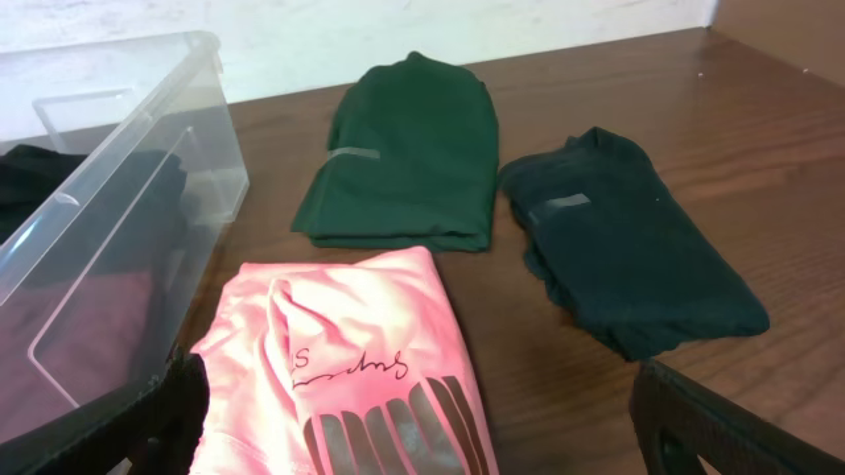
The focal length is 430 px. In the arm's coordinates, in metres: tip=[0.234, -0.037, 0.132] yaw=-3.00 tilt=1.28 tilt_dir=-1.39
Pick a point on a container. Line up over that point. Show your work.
Container: pixel (119, 100)
Where the gripper would land: below the image
Error right in the image ≈ -0.273 m
Error up in the image ≈ 0.311 m
Image right, in the arm's axes = (cos(yaw), sin(yaw)) = (cos(-3.00), sin(-3.00)) = (-0.990, -0.141)
Image up, in the arm's axes = (-sin(yaw), cos(yaw)) = (0.141, -0.990)
Move = error right × image right + error up × image up = -0.273 × (-0.990, -0.141) + 0.311 × (0.141, -0.990) = (0.314, -0.269) m
Target = tip + move = (0.234, -0.037) + (0.314, -0.269) = (0.548, -0.306) m
Length of the move = √(0.314² + (-0.269)²) = 0.413 m
Already lined up (within 0.02 m)? 0.413 ≥ 0.02, so no
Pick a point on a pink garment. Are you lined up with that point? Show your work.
Pink garment: pixel (341, 380)
Where the gripper would land: below the image
Error right in the image ≈ -0.050 m
Error up in the image ≈ 0.061 m
Image right, in the arm's axes = (cos(yaw), sin(yaw)) = (cos(-3.00), sin(-3.00)) = (-0.990, -0.141)
Image up, in the arm's axes = (-sin(yaw), cos(yaw)) = (0.141, -0.990)
Move = error right × image right + error up × image up = -0.050 × (-0.990, -0.141) + 0.061 × (0.141, -0.990) = (0.058, -0.053) m
Target = tip + move = (0.234, -0.037) + (0.058, -0.053) = (0.292, -0.090) m
Length of the move = √(0.058² + (-0.053)²) = 0.079 m
Lined up (within 0.02 m)? 0.079 ≥ 0.02, so no
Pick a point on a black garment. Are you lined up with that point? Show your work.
Black garment: pixel (631, 269)
Where the gripper would land: below the image
Error right in the image ≈ 0.108 m
Error up in the image ≈ 0.122 m
Image right, in the arm's axes = (cos(yaw), sin(yaw)) = (cos(-3.00), sin(-3.00)) = (-0.990, -0.141)
Image up, in the arm's axes = (-sin(yaw), cos(yaw)) = (0.141, -0.990)
Move = error right × image right + error up × image up = 0.108 × (-0.990, -0.141) + 0.122 × (0.141, -0.990) = (-0.090, -0.136) m
Target = tip + move = (0.234, -0.037) + (-0.090, -0.136) = (0.144, -0.173) m
Length of the move = √((-0.090)² + (-0.136)²) = 0.163 m
Lined up (within 0.02 m)? 0.163 ≥ 0.02, so no
